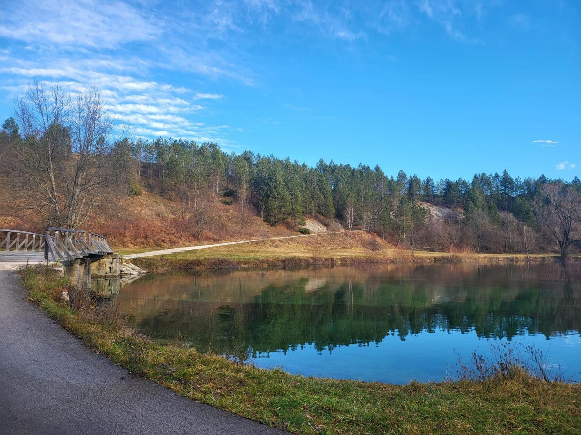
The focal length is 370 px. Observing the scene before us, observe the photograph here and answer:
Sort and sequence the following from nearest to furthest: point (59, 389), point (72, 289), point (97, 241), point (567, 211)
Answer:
point (59, 389), point (72, 289), point (97, 241), point (567, 211)

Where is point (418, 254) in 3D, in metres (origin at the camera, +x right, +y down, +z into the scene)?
(21.12, 6.15, 61.25)

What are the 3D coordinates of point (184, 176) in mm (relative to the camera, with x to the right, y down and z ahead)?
(-20371, -7986, 71750)

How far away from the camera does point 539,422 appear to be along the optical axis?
532cm

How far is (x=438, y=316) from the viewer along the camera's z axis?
18.4 metres

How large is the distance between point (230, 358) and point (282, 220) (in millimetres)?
65083

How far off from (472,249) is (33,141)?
76.1 m

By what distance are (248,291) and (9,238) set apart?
13018 mm

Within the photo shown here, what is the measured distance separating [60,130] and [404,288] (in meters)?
28.0

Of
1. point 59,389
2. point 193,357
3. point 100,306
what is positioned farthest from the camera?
point 100,306

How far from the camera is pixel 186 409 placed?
16.2ft

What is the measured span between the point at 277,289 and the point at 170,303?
28.1 ft

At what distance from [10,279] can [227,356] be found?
7.45m

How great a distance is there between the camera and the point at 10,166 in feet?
89.2

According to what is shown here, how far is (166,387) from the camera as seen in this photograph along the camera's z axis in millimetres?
5633

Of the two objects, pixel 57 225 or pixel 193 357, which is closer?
pixel 193 357

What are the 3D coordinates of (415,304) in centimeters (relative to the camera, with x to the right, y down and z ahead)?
(718, 501, 2136)

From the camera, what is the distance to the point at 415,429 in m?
4.83

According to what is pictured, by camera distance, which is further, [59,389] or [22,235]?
[22,235]

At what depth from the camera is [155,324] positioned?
14.7 metres

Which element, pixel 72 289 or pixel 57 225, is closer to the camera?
pixel 72 289

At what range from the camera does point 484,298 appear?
23516 millimetres

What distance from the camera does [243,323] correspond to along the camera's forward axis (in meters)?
15.7
